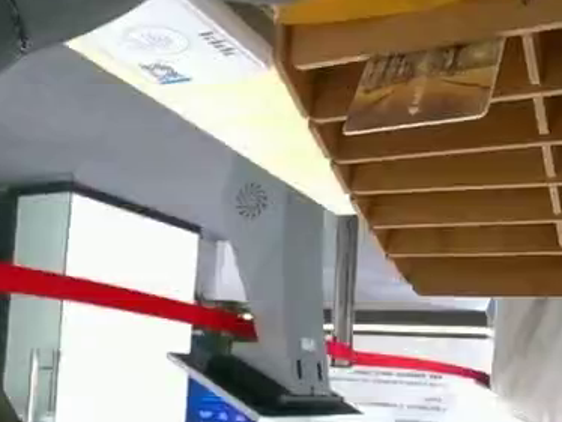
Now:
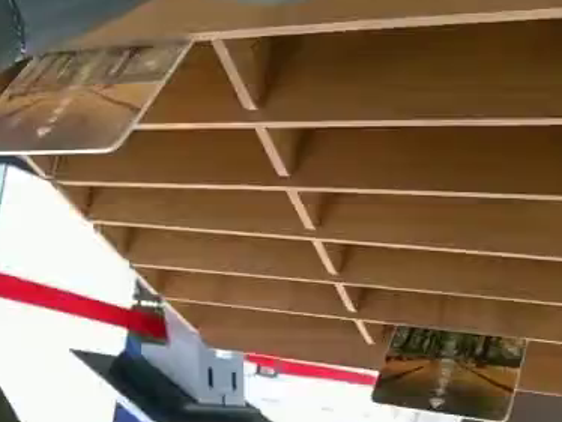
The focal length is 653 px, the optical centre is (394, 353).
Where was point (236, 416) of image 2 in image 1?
[324, 405]
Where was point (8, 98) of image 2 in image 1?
[364, 92]
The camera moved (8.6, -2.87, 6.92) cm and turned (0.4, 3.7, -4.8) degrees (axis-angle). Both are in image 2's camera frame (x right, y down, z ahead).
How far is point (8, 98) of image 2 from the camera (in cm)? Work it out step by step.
Match in image 1: (364, 92)
Lens distortion: small
Corrected for the turn = (364, 92) rotated by (-0.4, -3.7, 4.8) degrees = (344, 93)
Shift in x = 344 − 8 = 336 px
Pixels from centre = 344 − 394 = -50 px
Depth = (focal length × move right − pixels from centre × move ahead) / shift = (653 × 8.6 − (-50) × 6.92) / 336 = (5615.8 − (-346)) / 336 = 5961.8 / 336 = 17.7 cm
